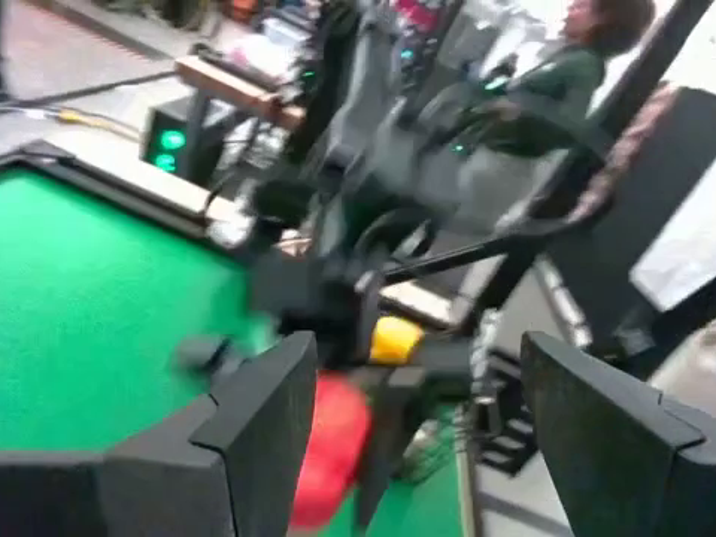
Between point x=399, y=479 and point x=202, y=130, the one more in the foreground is point x=399, y=479.
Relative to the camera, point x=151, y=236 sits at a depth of seventy-three centimetres.
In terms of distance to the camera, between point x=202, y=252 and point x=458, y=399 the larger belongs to point x=202, y=252.
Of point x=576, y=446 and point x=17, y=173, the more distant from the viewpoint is point x=17, y=173.
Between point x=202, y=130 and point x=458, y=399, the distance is one hundred ninety-six centimetres.
